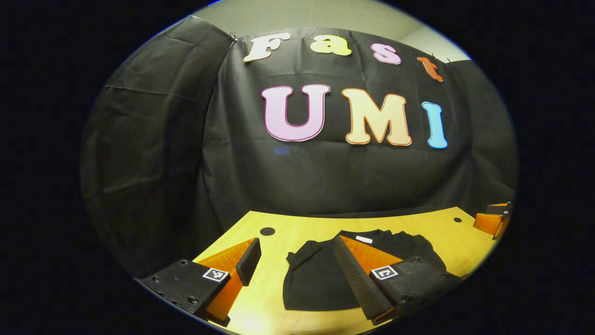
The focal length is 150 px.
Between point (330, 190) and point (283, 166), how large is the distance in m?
0.23

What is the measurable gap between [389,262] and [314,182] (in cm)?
54.1

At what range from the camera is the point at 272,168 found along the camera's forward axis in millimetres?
635

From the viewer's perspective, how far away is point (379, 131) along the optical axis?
21.48 inches

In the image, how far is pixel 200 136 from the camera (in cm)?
64.1

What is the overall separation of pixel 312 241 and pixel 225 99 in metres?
0.85

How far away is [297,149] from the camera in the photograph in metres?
0.61

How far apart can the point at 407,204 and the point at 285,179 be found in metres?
0.61

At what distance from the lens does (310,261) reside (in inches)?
10.47

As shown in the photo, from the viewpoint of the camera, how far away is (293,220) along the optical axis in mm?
507

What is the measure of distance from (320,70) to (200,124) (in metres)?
0.68

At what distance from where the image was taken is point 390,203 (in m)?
0.57

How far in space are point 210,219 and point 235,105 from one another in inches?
28.49

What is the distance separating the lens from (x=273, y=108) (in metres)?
0.61

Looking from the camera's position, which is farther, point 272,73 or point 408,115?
point 272,73

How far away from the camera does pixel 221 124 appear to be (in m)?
0.68

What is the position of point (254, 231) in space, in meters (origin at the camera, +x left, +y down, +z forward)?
(0.141, 0.230, 0.425)

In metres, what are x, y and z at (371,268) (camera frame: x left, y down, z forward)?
(-0.049, 0.075, 0.068)

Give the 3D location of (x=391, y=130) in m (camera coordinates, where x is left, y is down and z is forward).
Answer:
(-0.413, -0.192, 0.536)
